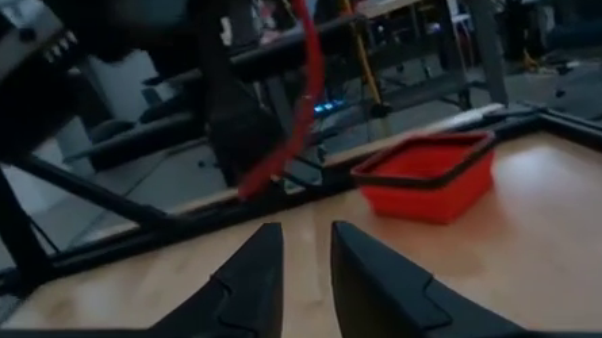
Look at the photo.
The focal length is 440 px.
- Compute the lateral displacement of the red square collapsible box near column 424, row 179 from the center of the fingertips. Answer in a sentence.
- Lining my fingers up with the red square collapsible box near column 424, row 179 takes a sideways move of 5.4 inches right.
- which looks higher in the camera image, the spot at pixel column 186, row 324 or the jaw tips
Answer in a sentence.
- In the camera image, the jaw tips appear higher than the spot at pixel column 186, row 324.
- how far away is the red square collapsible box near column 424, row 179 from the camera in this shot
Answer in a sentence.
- The red square collapsible box near column 424, row 179 has a depth from the camera of 15.8 inches.
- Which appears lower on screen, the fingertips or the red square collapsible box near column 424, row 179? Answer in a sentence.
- In the shot, the fingertips appear lower than the red square collapsible box near column 424, row 179.
